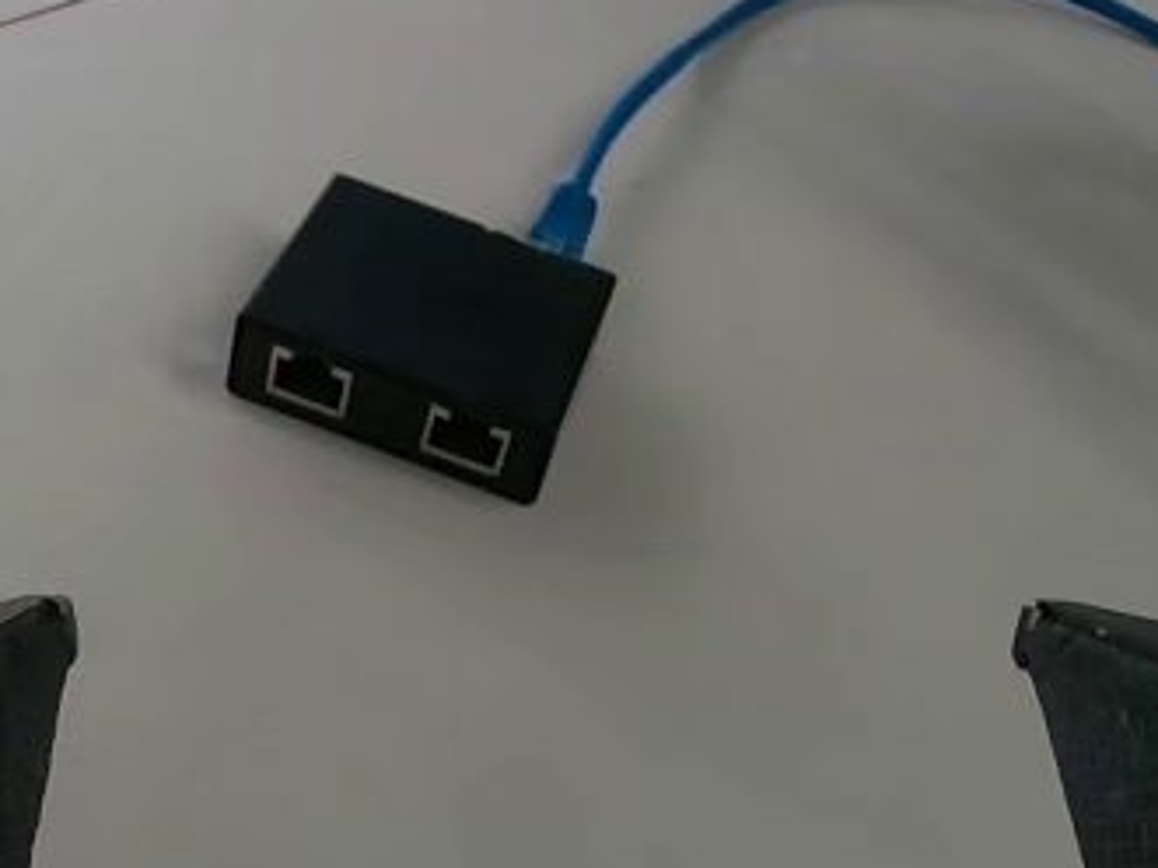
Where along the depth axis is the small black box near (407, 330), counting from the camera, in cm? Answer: approximately 20.8 cm
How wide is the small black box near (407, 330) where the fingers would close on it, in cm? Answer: approximately 4.9 cm
